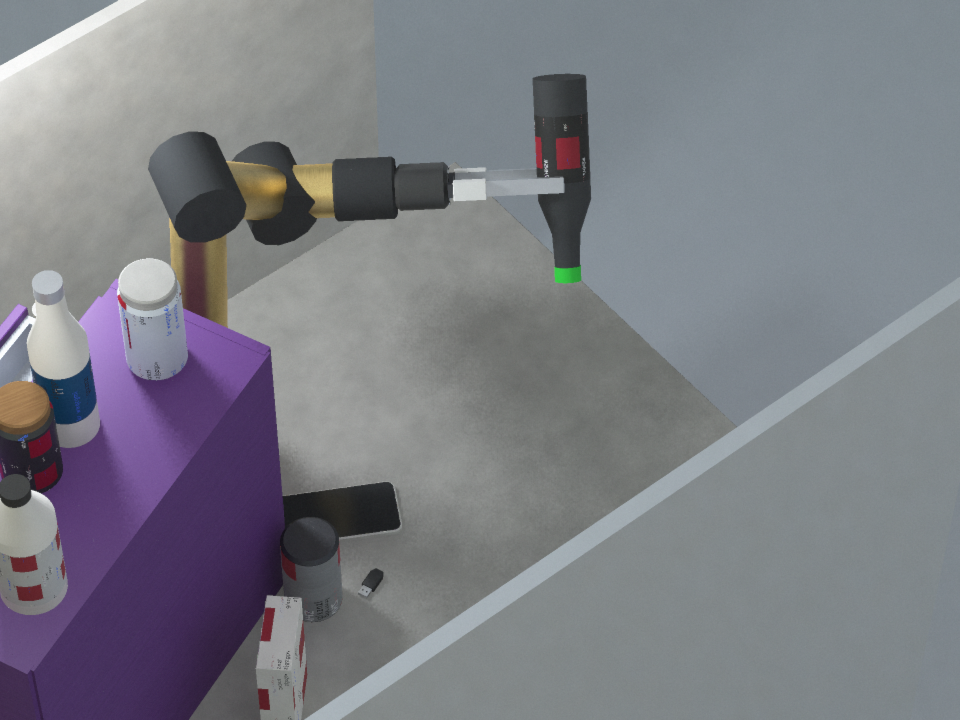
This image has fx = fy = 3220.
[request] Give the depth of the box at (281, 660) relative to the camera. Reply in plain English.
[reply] Measured from the camera, the box at (281, 660) is 3.43 meters away.
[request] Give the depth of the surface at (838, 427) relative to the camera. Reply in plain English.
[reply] Measured from the camera, the surface at (838, 427) is 3.18 meters away.
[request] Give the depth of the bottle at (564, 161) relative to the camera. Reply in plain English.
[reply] Measured from the camera, the bottle at (564, 161) is 3.57 meters away.
